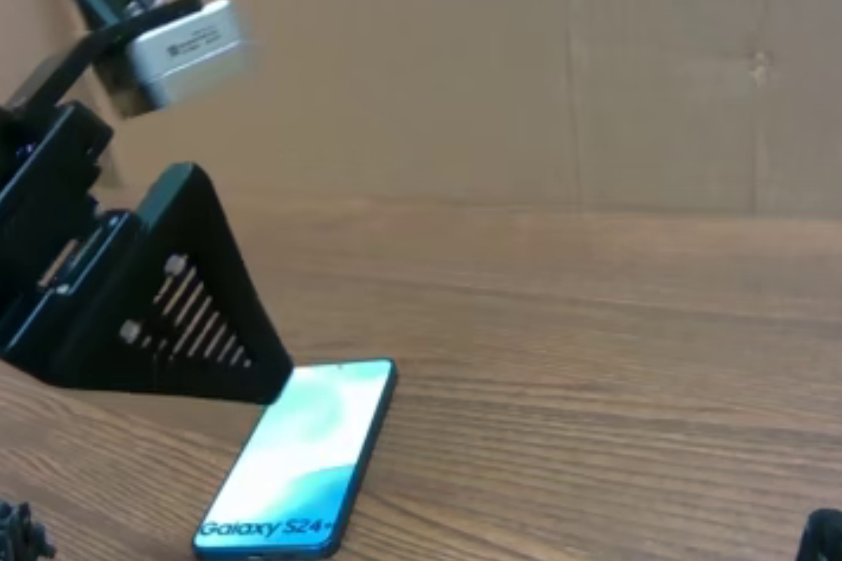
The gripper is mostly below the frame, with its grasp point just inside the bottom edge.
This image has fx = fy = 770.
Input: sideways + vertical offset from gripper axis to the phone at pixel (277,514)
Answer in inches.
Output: left 2.9 in, then down 7.8 in
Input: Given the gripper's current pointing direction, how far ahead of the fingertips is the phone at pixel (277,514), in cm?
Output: ~22.0 cm
